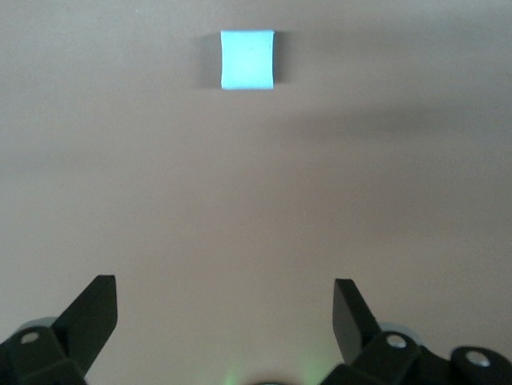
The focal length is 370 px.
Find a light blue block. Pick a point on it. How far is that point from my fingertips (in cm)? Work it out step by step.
Where the fingertips would meet: pixel (225, 300), depth ~ 16.4 cm
Light blue block: pixel (246, 49), depth ~ 40.5 cm
Forward = object depth - fingertip depth = 40.5 - 16.4 = 24.1 cm
Right of the fingertips ~ 0.9 cm
Down from the fingertips ~ -18.4 cm
Straight-line distance = sqrt(forward**2 + right**2 + down**2) = sqrt(24.1**2 + 0.9**2 + (-18.4)**2) = 30.3 cm
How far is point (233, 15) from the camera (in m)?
0.446
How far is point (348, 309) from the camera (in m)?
0.126
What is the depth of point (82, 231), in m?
0.558
